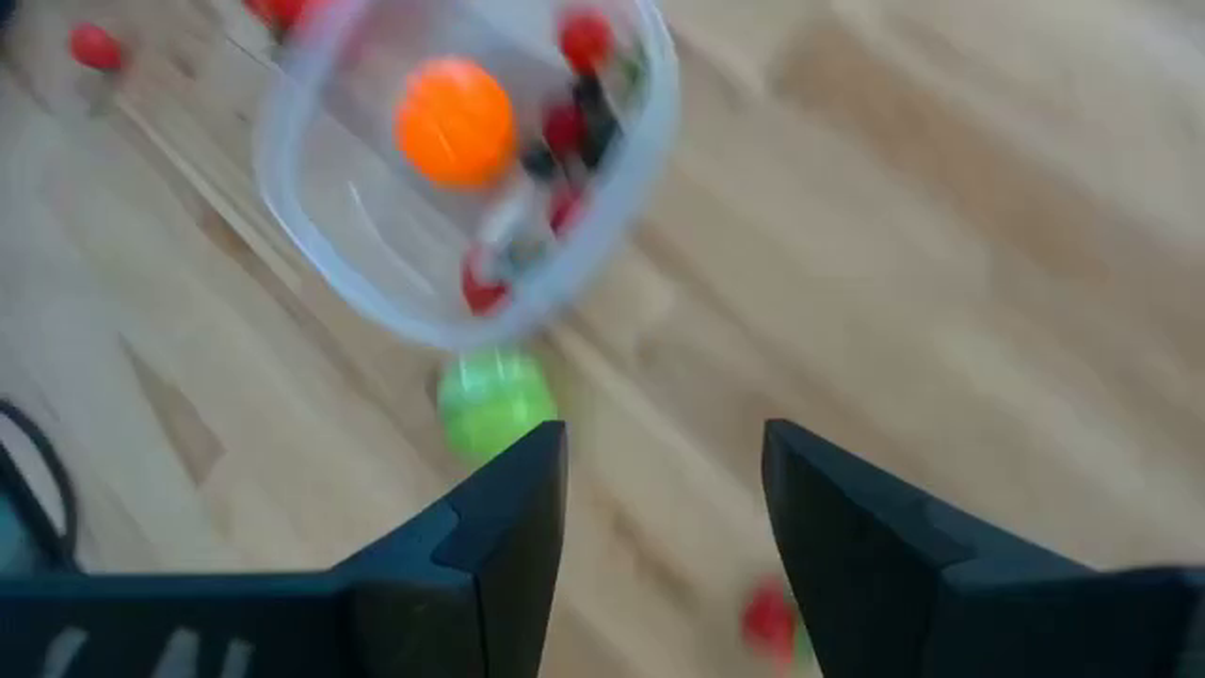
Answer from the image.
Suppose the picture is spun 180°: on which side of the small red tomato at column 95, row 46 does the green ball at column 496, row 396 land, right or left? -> left
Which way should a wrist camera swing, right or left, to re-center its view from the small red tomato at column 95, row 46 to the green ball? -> right
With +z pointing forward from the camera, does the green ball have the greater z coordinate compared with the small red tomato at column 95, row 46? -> no
